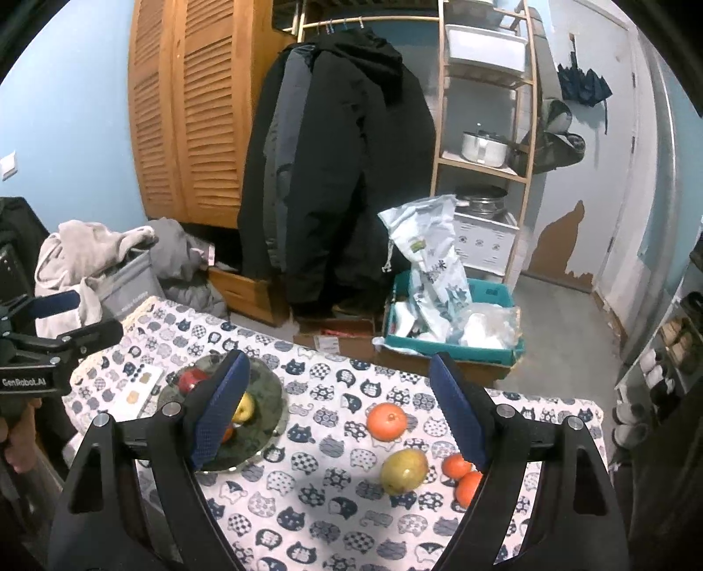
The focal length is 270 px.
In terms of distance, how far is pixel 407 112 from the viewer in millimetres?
690

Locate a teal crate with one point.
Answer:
[452, 347]

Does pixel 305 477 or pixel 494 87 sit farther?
pixel 494 87

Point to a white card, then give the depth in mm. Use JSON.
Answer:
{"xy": [136, 391], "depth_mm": 408}

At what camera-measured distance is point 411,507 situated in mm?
280

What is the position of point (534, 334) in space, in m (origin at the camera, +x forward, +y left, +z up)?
(1.042, -0.931, -0.241)

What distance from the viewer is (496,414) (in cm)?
6.9

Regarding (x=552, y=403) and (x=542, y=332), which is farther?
(x=542, y=332)

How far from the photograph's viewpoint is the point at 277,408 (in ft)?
1.32

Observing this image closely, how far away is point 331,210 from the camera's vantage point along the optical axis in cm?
61.0

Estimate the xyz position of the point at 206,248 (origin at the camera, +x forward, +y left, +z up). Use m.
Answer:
(1.048, 0.567, 0.150)

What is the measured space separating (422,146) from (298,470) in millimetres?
850

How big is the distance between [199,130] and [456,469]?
3.589 ft

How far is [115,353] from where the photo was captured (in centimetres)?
46.8

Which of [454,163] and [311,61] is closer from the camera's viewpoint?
[311,61]

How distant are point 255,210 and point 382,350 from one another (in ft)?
1.64

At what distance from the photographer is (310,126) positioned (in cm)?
55.1

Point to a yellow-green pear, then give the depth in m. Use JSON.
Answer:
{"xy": [404, 471], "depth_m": 0.281}

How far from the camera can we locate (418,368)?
615mm

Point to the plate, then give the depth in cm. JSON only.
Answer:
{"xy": [268, 395], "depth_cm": 44.3}

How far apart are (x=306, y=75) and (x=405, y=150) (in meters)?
0.33
